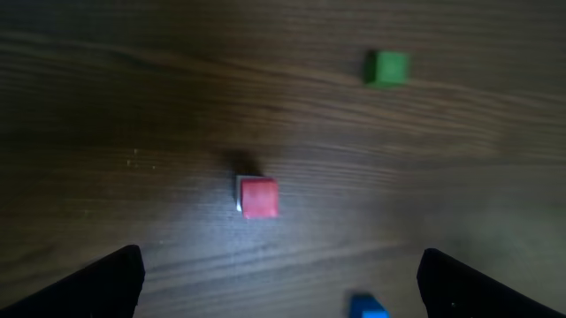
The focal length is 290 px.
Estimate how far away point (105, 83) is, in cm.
22.0
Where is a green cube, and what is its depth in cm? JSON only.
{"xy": [386, 63], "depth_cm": 24.0}
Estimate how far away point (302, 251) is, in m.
0.26
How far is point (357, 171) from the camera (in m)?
0.26
